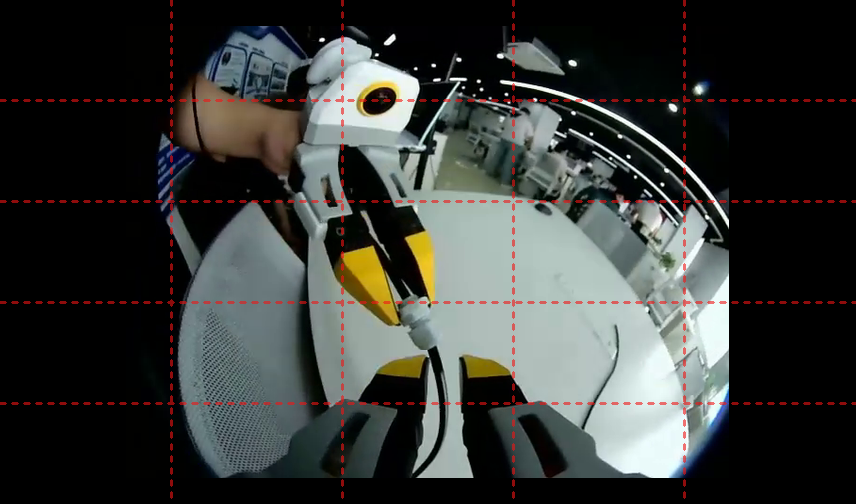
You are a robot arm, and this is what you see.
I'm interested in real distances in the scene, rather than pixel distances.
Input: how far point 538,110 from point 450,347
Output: 5339 millimeters or so.
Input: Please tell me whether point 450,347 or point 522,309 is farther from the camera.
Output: Point 522,309 lies farther out.
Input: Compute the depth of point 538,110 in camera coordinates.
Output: 3269 millimeters from the camera.
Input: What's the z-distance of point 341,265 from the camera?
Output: The camera is 98 millimeters from point 341,265.
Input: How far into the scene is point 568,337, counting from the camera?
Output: 345 millimeters or so.
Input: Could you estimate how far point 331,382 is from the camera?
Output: About 197 millimeters from the camera.
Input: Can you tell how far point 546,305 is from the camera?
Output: It's about 400 millimeters away.
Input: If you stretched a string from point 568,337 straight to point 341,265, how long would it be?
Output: It's about 454 millimeters.
